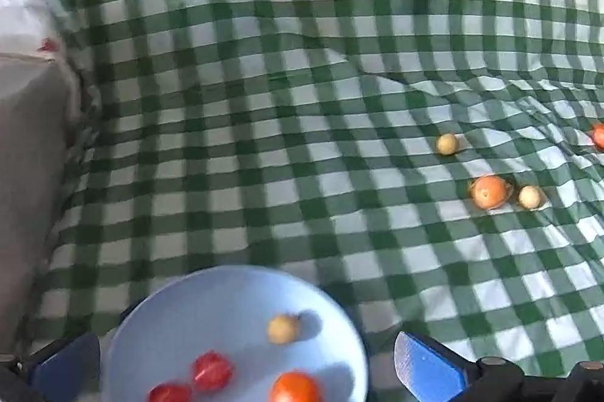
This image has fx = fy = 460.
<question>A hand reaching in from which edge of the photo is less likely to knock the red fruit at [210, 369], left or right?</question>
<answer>right</answer>
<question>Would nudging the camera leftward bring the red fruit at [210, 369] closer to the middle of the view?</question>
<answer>yes</answer>
